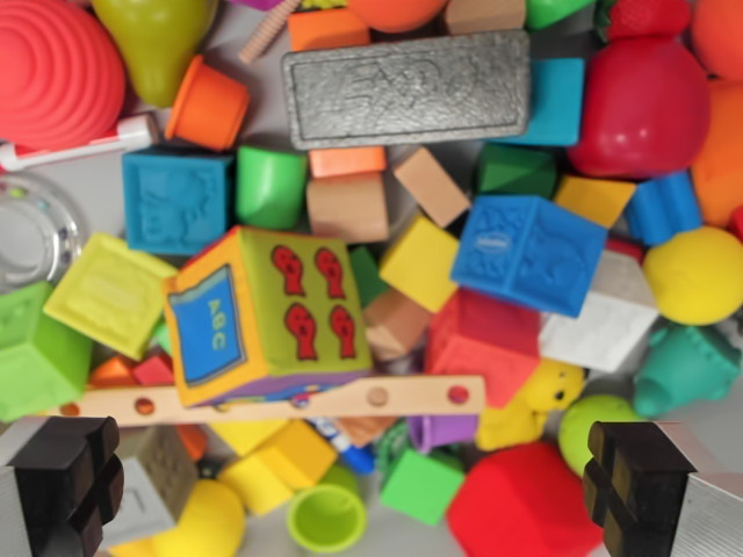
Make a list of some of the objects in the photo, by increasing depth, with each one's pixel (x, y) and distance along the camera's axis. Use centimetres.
- blue rubber block: [535, 253]; 30.6 cm
- blue rubber block: [557, 85]; 31.2 cm
- red toy apple: [647, 111]; 31.2 cm
- green toy pear: [157, 41]; 31.3 cm
- orange plastic cup: [209, 109]; 32.9 cm
- blue rubber block: [177, 201]; 33.3 cm
- yellow ball: [694, 277]; 34.9 cm
- yellow rubber block: [601, 202]; 35.2 cm
- yellow rubber block: [419, 265]; 35.5 cm
- blue rubber block: [659, 209]; 35.9 cm
- wooden strip with holes: [388, 395]; 37.2 cm
- yellow ball: [211, 523]; 39.6 cm
- yellow rubber block: [297, 454]; 40.4 cm
- yellow rubber block: [244, 438]; 41.2 cm
- yellow rubber block: [258, 487]; 42.7 cm
- green plastic cup: [330, 515]; 44.7 cm

